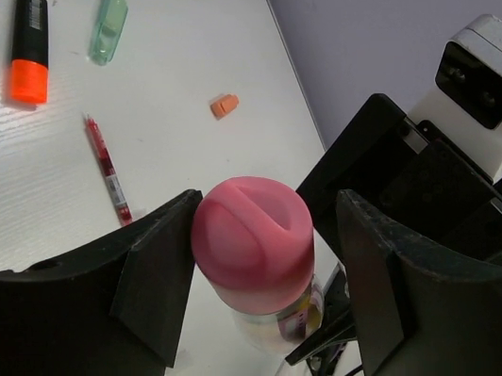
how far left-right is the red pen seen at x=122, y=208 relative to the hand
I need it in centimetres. left by 14.9
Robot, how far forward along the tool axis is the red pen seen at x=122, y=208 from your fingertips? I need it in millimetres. 102
